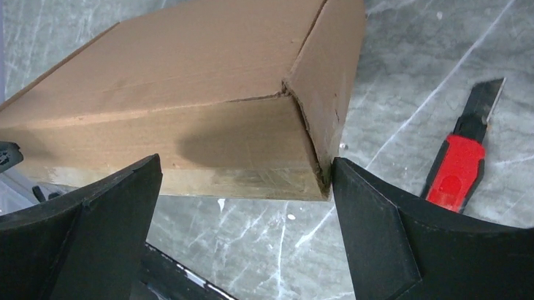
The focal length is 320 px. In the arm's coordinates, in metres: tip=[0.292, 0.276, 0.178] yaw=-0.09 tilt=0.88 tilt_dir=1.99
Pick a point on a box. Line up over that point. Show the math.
Box: at (210, 84)
Going straight down, the gripper lands at: (246, 163)
Gap right in the image ≈ -0.007 m
Gap up in the image ≈ 0.037 m
Image right, in the arm's axes = (cos(yaw), sin(yaw)) = (cos(-0.09), sin(-0.09)) = (0.996, -0.090)
Image up, in the arm's axes = (-sin(yaw), cos(yaw)) = (0.090, 0.996)
Move = gap right × image right + gap up × image up = -0.007 × (0.996, -0.090) + 0.037 × (0.090, 0.996) = (-0.004, 0.037) m
New position = tip + move = (0.292, 0.276) + (-0.004, 0.037) = (0.288, 0.313) m
Length of the move = √((-0.004)² + 0.037²) = 0.037 m
Lined up before moving (within 0.02 m)? 0.037 ≥ 0.02, so no
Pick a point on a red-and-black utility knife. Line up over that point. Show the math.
Red-and-black utility knife: at (456, 174)
Going straight down, the gripper lands at: (246, 163)
Gap right in the image ≈ 0.089 m
Gap up in the image ≈ -0.031 m
Image right, in the arm's axes = (cos(yaw), sin(yaw)) = (cos(-0.09), sin(-0.09)) = (0.996, -0.090)
Image up, in the arm's axes = (-sin(yaw), cos(yaw)) = (0.090, 0.996)
Move = gap right × image right + gap up × image up = 0.089 × (0.996, -0.090) + (-0.031) × (0.090, 0.996) = (0.086, -0.039) m
New position = tip + move = (0.292, 0.276) + (0.086, -0.039) = (0.378, 0.237) m
Length of the move = √(0.086² + (-0.039)²) = 0.094 m
Lined up before moving (within 0.02 m)? 0.094 ≥ 0.02, so no
